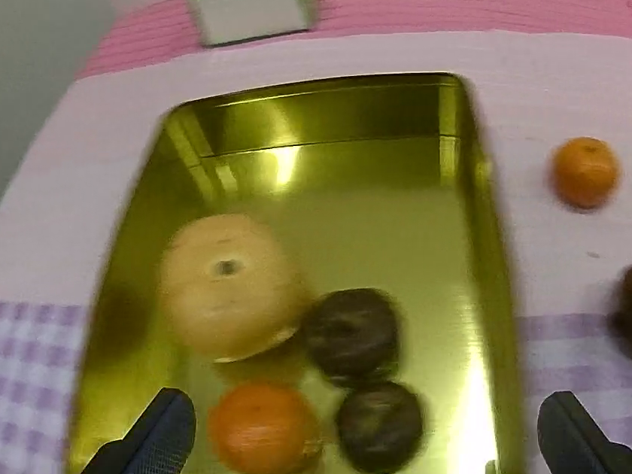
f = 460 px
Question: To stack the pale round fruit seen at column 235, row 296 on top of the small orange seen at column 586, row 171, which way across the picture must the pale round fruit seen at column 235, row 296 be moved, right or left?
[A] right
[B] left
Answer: [A]

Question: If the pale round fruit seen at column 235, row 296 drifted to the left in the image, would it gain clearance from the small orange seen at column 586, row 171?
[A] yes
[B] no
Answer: [A]

